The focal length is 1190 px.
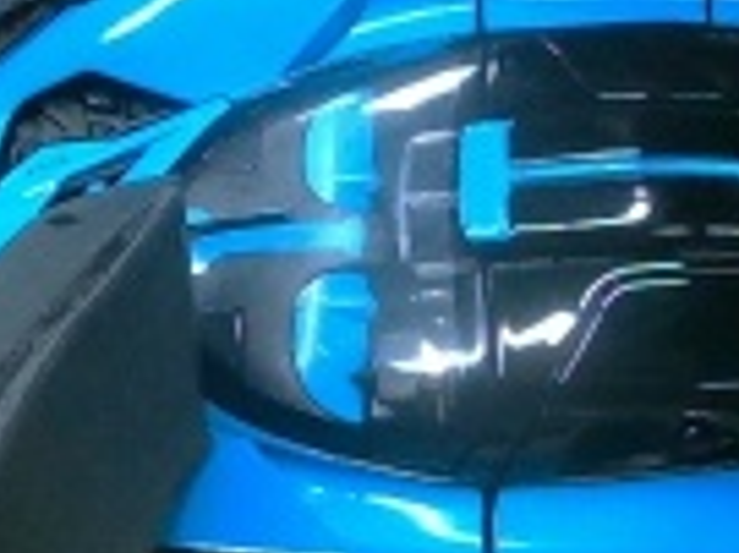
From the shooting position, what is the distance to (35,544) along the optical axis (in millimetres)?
70

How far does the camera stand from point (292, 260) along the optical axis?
95mm

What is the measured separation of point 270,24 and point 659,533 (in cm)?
5.4

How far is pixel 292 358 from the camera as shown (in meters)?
0.093

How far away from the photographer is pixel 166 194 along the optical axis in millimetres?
89

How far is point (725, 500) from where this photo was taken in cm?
8.7

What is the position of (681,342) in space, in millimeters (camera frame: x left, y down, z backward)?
(-23, 5, -87)

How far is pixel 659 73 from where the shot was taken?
0.096 meters

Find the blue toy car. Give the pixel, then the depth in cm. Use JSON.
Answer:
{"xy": [588, 260], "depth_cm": 8.8}

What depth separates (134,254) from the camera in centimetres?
8.3

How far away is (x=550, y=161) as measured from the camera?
0.091m

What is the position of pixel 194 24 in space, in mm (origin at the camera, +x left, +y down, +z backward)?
(16, -23, -109)

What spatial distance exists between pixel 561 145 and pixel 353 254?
1.8 centimetres

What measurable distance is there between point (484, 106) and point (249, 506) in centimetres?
3.6
